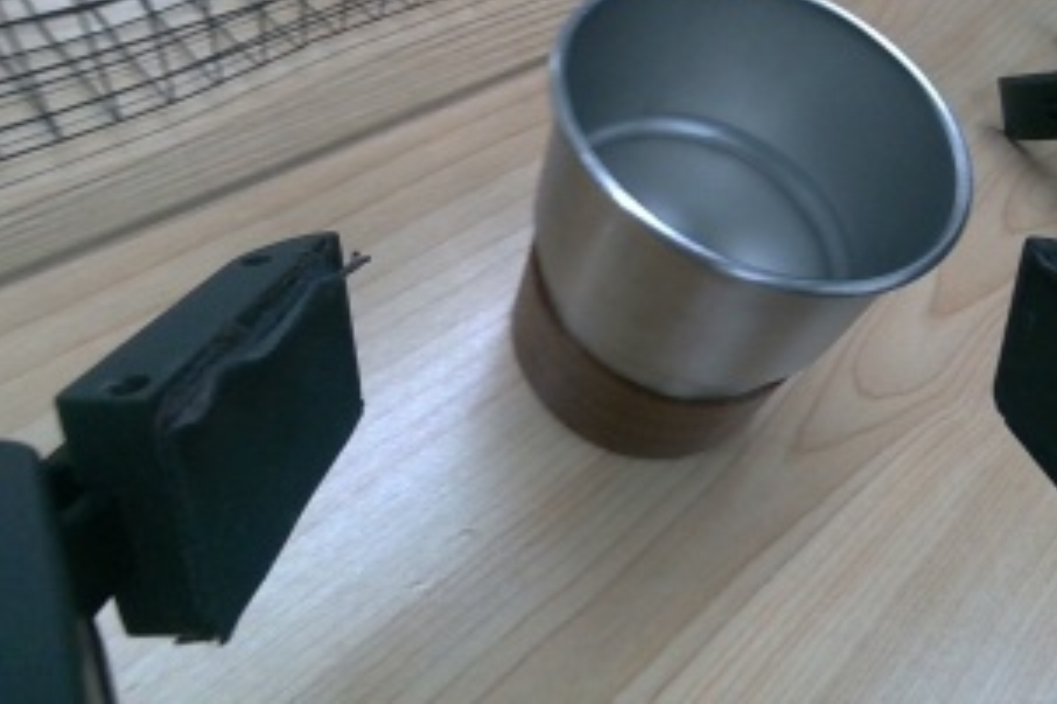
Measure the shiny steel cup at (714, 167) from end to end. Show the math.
True span ≈ 8.8 cm
Endpoints: (544, 302), (880, 38)
Apparent span = √((880 − 544)² + (302 − 38)²) = 427 px
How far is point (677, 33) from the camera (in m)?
0.164
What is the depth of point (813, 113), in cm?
17.4
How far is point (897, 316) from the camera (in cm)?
22.8
